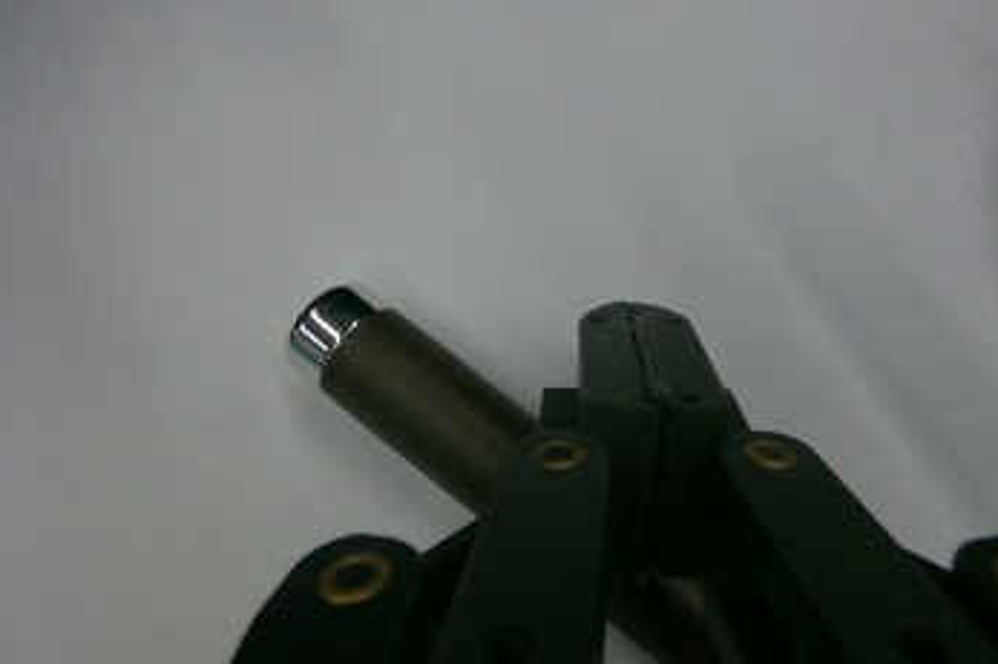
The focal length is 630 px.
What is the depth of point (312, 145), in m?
0.145
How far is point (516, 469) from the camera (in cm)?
6.6
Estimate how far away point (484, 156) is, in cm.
14.4
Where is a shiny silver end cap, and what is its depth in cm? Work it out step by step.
Pixel: (337, 311)
Endpoints: (298, 354), (358, 292)
Size in pixels = sqrt((358 - 298)^2 + (354 - 292)^2) = 86 px
Actual size ≈ 1.5 cm
Distance = focal length * actual size / size in pixels = 630 * 1.5 / 86 = 11.0 cm
